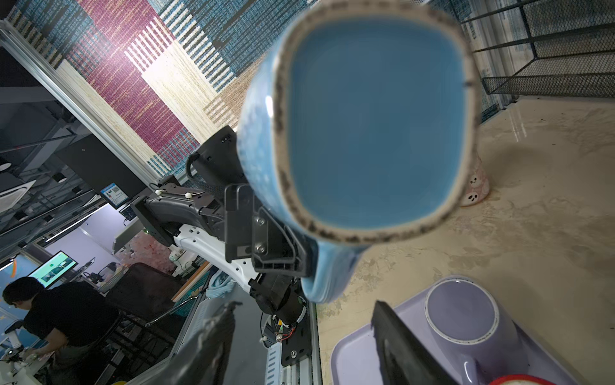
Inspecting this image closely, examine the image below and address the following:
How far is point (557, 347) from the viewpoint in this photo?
0.795 ft

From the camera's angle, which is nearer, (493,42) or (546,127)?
(546,127)

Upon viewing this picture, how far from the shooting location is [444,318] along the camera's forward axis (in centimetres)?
25.2

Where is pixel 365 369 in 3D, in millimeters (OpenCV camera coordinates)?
(98, 268, 344)

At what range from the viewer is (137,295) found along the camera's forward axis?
5.389 feet

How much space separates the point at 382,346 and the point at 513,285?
358 millimetres

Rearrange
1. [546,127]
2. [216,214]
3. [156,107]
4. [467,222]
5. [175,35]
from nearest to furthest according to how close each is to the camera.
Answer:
[216,214], [467,222], [546,127], [175,35], [156,107]

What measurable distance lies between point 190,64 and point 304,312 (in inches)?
26.44

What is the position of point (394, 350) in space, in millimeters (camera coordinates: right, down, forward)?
(30, 50, 72)

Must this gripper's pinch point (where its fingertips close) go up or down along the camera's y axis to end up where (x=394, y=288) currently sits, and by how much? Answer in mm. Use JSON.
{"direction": "down", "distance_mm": 126}

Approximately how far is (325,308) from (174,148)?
61.6cm

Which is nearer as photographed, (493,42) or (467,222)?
(467,222)

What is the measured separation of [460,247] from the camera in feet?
1.29

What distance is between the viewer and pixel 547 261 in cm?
30.3

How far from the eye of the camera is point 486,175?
42.9cm

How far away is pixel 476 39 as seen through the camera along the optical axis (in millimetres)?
596

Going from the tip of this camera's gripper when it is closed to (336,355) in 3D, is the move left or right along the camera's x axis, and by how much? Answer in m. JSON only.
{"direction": "right", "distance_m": 0.058}

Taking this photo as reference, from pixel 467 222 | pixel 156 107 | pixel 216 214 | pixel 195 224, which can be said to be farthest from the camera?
pixel 156 107

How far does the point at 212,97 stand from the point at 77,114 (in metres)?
0.38

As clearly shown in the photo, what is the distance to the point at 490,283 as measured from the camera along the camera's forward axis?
0.33m

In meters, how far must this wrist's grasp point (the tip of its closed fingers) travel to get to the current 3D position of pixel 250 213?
0.12

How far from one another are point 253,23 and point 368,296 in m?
0.67

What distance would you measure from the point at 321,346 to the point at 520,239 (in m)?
0.39

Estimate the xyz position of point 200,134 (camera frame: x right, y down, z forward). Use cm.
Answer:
(-31.7, -15.9, 66.5)

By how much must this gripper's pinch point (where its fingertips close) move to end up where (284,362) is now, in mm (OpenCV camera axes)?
(-37, 276, 343)

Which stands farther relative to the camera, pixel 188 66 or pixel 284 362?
pixel 188 66

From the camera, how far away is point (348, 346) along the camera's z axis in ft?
1.27
